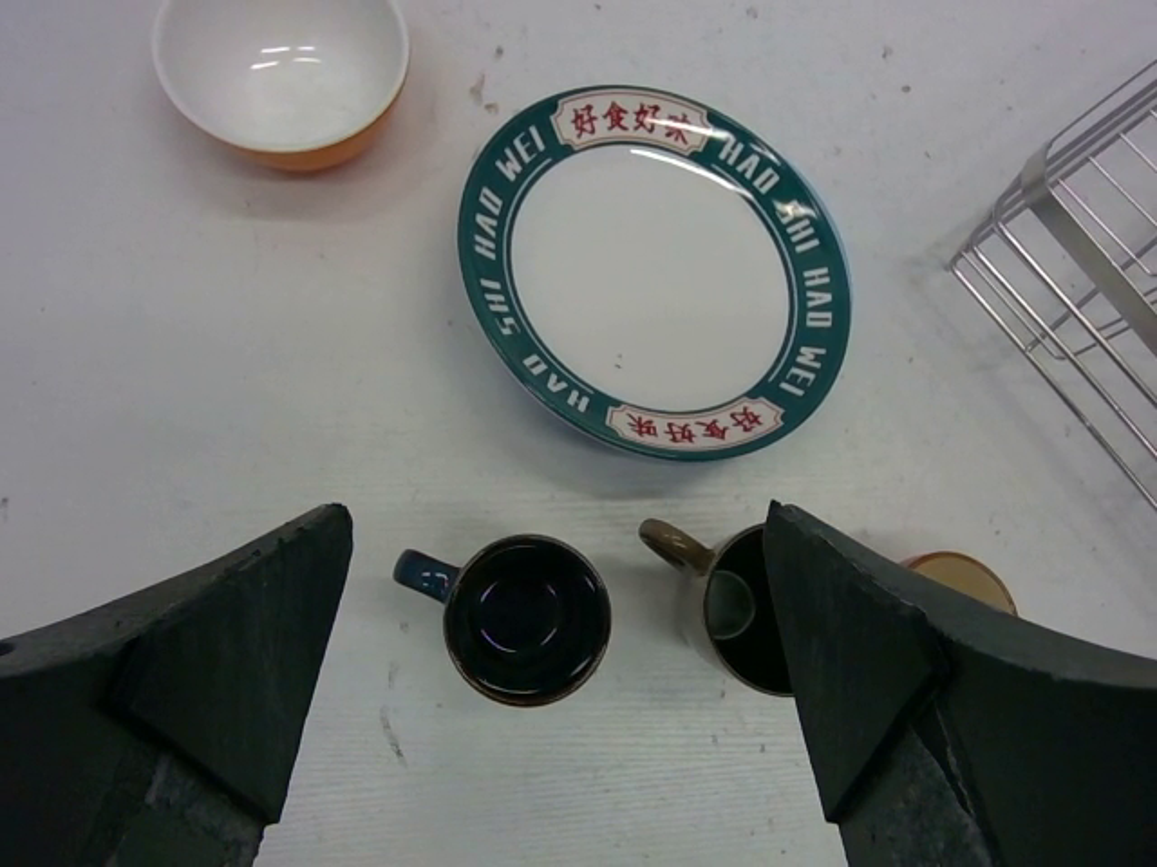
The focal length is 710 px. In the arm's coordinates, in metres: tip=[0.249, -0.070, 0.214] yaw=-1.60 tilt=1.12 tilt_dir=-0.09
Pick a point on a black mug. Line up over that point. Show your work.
Black mug: at (528, 604)
Spot straight below the gripper: (517, 602)
Error right in the image ≈ 0.005 m
Error up in the image ≈ -0.001 m
Image right, in the arm's axes = (cos(yaw), sin(yaw)) = (cos(-1.60), sin(-1.60)) = (-0.029, -1.000)
Image up, in the arm's axes = (-sin(yaw), cos(yaw)) = (1.000, -0.029)
Move = error right * image right + error up * image up = 0.005 * (-0.029, -1.000) + (-0.001) * (1.000, -0.029) = (-0.001, -0.005) m
New position = tip + move = (0.249, -0.070) + (-0.001, -0.005) = (0.248, -0.075) m
Length of the move = sqrt((-0.001)^2 + (-0.005)^2) = 0.005 m
Already lined up (within 0.02 m)? 0.005 < 0.02, so yes
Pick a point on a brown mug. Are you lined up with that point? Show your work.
Brown mug: at (729, 624)
Spot straight below the gripper: (517, 602)
Error right in the image ≈ 0.105 m
Error up in the image ≈ -0.009 m
Image right, in the arm's axes = (cos(yaw), sin(yaw)) = (cos(-1.60), sin(-1.60)) = (-0.029, -1.000)
Image up, in the arm's axes = (-sin(yaw), cos(yaw)) = (1.000, -0.029)
Move = error right * image right + error up * image up = 0.105 * (-0.029, -1.000) + (-0.009) * (1.000, -0.029) = (-0.012, -0.105) m
New position = tip + move = (0.249, -0.070) + (-0.012, -0.105) = (0.237, -0.175) m
Length of the move = sqrt((-0.012)^2 + (-0.105)^2) = 0.106 m
Lined up (within 0.02 m)? 0.106 >= 0.02, so no
